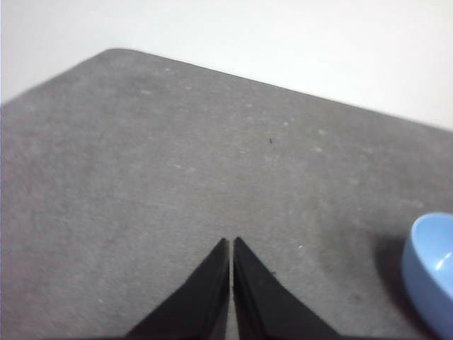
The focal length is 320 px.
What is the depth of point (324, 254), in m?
0.304
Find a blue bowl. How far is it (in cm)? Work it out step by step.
Pixel: (428, 248)
Endpoints: (427, 214), (427, 323)
Apparent size = 323 - 214 = 109 px
Physical size ≈ 9.7 cm
Distance = focal length × physical size / apparent size = 320 × 9.7 / 109 = 28.5 cm
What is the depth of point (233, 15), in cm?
63.8
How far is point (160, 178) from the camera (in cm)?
34.2
